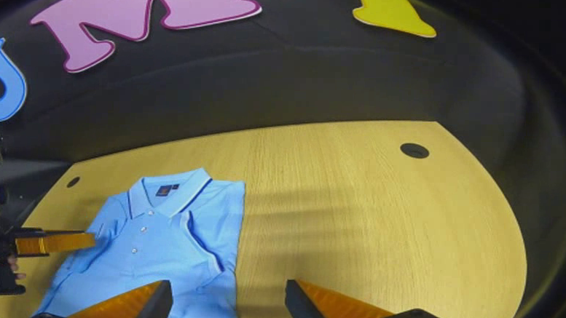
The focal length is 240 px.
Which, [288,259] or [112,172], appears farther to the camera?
[112,172]

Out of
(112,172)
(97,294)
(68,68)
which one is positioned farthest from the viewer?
(112,172)

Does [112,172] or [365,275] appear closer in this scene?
[365,275]

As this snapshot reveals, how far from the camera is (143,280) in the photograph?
23.7 cm

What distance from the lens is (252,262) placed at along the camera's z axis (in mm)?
273

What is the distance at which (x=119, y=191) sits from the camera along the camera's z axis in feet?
1.427

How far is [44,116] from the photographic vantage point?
348 mm

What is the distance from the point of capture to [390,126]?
0.529m

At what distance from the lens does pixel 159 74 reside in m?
0.386

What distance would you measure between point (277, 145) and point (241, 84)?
167mm

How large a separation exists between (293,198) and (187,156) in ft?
0.963

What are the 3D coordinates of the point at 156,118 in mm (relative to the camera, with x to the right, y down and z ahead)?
(-294, -120, 493)

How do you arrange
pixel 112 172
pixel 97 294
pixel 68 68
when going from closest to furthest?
pixel 97 294
pixel 68 68
pixel 112 172

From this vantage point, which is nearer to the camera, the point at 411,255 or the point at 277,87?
the point at 411,255

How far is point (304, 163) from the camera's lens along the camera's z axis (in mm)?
441

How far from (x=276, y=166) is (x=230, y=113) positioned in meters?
0.190

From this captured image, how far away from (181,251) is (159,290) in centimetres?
20.4

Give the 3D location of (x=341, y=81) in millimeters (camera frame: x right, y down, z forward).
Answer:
(131, -187, 464)

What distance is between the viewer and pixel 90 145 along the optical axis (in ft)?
1.686

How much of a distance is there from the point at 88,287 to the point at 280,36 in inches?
22.92

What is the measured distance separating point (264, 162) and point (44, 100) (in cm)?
55.7

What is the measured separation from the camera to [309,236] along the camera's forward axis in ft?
0.993

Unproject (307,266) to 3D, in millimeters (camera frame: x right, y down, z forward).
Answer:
(37, 150, 263)
